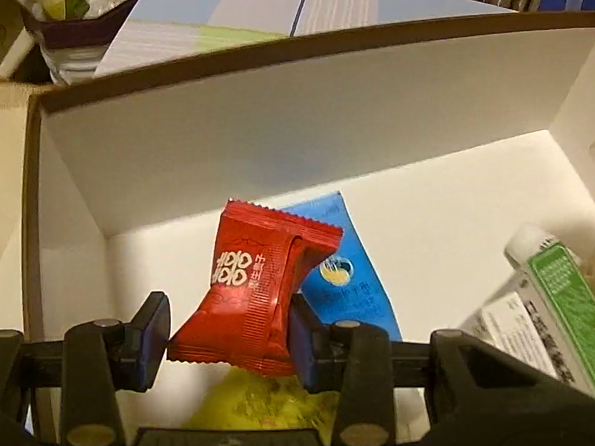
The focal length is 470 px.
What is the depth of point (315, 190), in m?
0.28
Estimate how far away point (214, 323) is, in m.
0.14
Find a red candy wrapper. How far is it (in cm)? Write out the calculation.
Location: (266, 251)
Edges: (229, 362), (283, 212)
Apparent size = sqrt((283 - 229)^2 + (362 - 212)^2) = 159 px
Physical size: about 5.5 cm
Distance = focal length * physical size / apparent size = 470 * 5.5 / 159 = 16.3 cm
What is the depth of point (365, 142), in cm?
26.0
